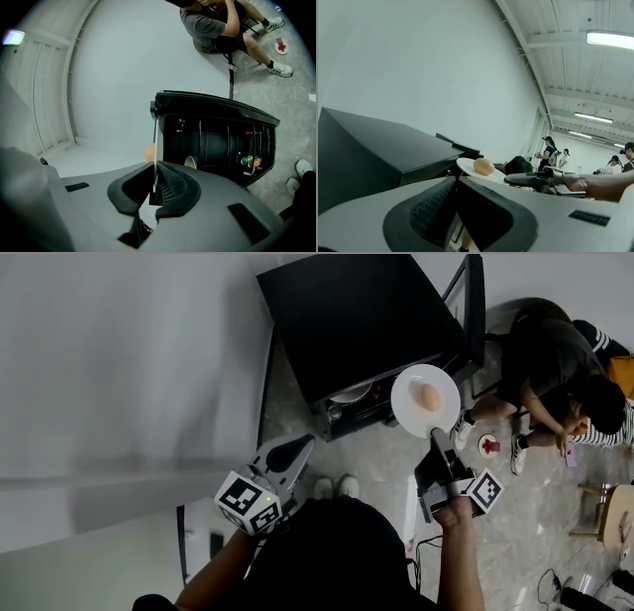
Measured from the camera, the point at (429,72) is 87.5 centimetres away.
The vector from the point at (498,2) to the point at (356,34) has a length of 170.1 centimetres.
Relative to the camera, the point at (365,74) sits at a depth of 53.2 centimetres.
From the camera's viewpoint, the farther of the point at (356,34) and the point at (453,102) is the point at (453,102).
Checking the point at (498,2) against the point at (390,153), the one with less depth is the point at (390,153).
